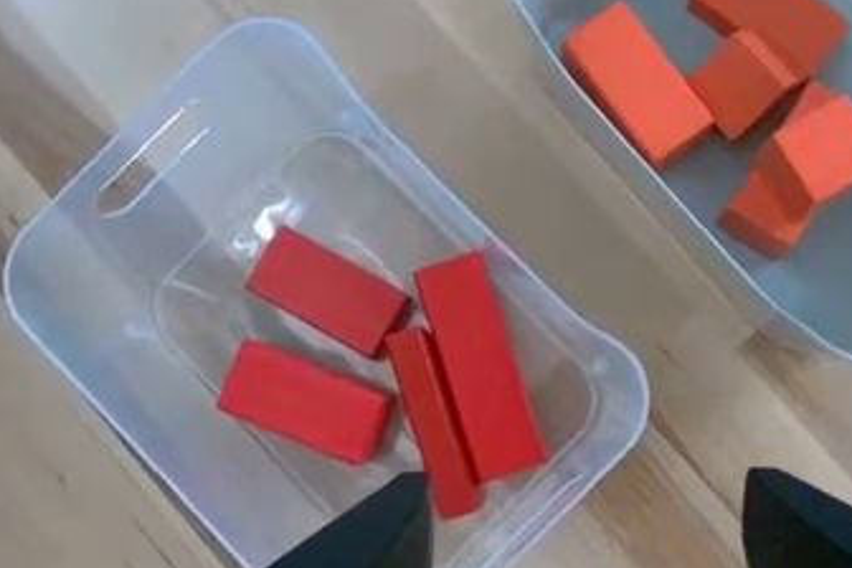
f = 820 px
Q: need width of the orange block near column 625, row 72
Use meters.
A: approximately 0.032 m
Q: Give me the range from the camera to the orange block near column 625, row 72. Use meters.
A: approximately 0.320 m
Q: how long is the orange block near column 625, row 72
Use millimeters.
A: approximately 62 mm
